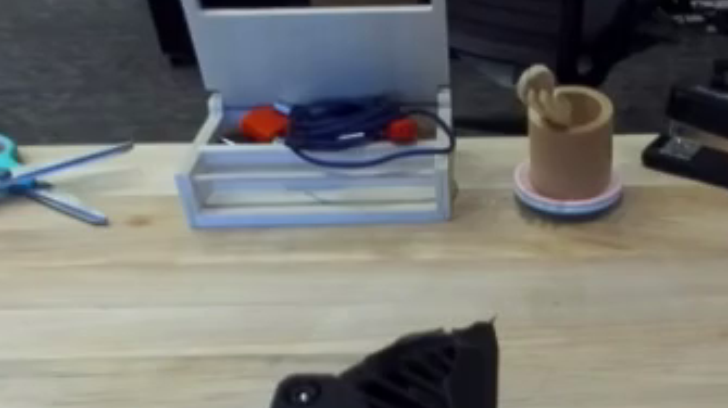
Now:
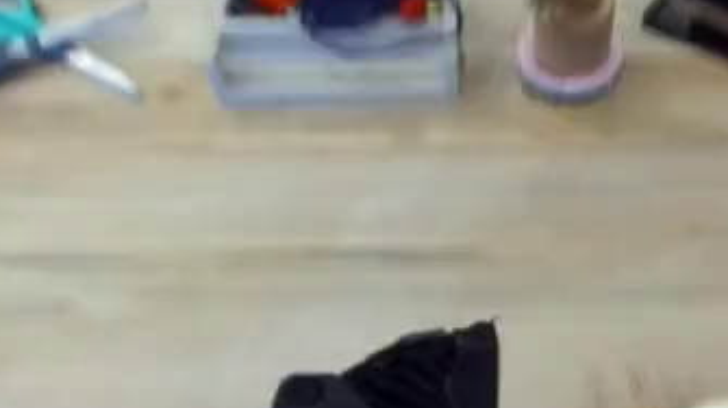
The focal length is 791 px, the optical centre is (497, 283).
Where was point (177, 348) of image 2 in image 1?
out of view
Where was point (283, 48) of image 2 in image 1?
[265, 169]
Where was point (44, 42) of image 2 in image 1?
[16, 175]
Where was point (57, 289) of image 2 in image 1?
out of view
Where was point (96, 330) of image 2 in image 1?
out of view
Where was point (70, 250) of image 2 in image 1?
out of view
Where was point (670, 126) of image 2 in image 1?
[683, 242]
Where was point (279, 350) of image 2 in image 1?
out of view
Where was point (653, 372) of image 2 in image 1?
out of view
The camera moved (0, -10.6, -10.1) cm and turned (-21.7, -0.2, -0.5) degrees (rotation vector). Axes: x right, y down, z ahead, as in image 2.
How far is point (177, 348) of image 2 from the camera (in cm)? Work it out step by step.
In image 1: out of view, so can't triangulate
Depth by eye ≈ 49.4 cm
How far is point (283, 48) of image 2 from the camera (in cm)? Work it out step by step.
In image 1: (265, 169)
Lens distortion: small
Corrected for the turn = (265, 169) rotated by (21.7, 0.2, 0.5) degrees = (238, -174)
Parallax in y = -174 - 48 = -222 px
Pixels from centre = -174 - 283 = -457 px
Depth = (focal length · move down - pixels from centre · move ahead) / parallax = (791 · (-10.6) - (-457) · (-10.1)) / (-222) = (-8384.6 - 4615.7) / (-222) = -13000.3 / (-222) = 58.6 cm
